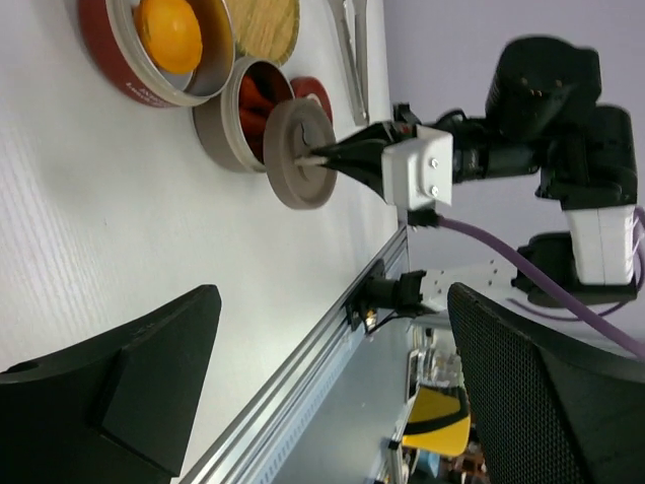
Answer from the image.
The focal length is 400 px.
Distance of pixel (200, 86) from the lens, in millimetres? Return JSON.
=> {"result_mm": 357}
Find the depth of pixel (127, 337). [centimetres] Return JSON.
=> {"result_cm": 9.4}
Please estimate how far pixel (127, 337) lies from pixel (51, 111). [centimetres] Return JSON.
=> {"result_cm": 25.5}
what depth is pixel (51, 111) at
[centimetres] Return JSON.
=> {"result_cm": 27.4}
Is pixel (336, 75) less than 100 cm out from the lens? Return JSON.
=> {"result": true}
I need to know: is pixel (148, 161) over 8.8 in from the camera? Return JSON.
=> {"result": true}
